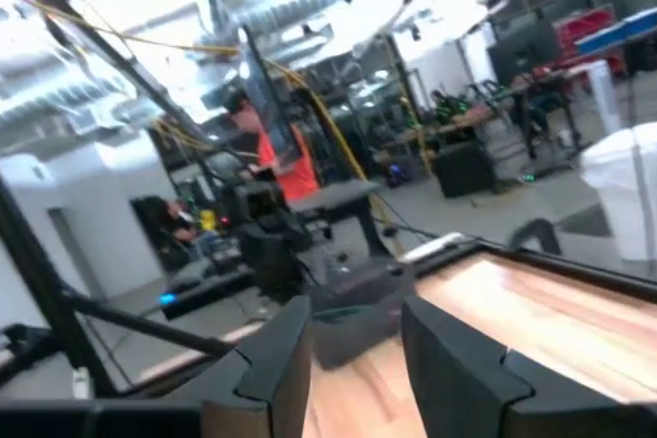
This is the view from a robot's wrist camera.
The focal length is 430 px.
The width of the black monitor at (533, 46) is 0.45 m.
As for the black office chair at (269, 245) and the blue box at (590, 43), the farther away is the blue box.
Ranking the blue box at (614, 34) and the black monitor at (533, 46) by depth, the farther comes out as the blue box.
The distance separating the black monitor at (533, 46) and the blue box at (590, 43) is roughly 1.41 m.
